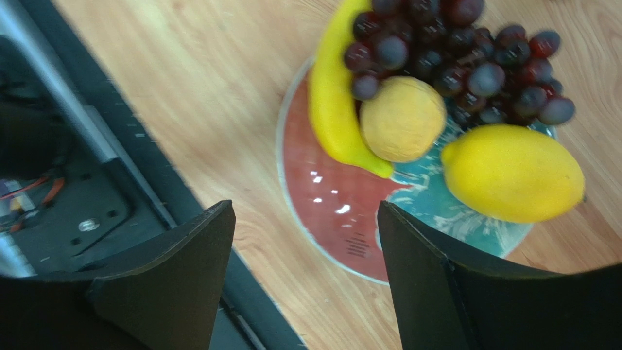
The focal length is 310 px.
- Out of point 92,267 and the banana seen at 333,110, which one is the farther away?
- the banana seen at 333,110
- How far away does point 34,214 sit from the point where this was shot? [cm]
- 27.0cm
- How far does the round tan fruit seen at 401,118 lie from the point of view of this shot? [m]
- 0.205m
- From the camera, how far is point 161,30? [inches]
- 11.0in
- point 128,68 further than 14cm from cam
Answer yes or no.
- yes
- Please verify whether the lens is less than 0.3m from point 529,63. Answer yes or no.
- yes
